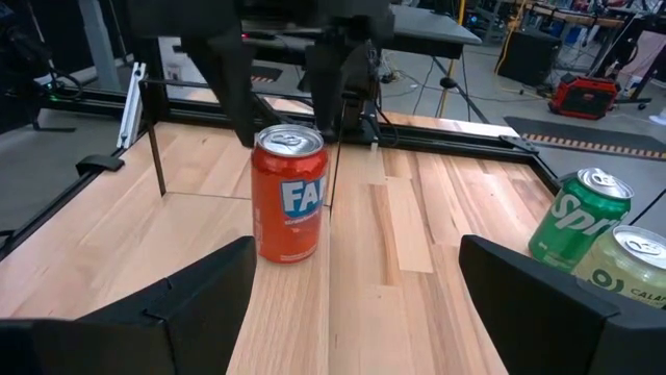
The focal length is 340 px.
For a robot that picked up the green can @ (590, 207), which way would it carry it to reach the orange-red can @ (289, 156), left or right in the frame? left
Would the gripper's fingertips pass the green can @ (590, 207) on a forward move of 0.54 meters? yes
